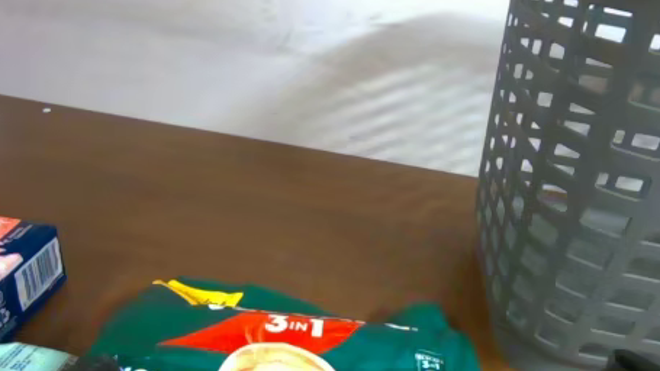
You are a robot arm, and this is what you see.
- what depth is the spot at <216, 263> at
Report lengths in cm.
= 39.9
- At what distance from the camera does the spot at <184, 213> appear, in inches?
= 18.2
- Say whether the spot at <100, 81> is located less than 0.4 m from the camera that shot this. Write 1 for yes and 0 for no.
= 0
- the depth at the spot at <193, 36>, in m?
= 0.598
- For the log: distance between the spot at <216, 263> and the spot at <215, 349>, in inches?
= 7.0
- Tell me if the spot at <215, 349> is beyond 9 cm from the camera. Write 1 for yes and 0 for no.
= 1
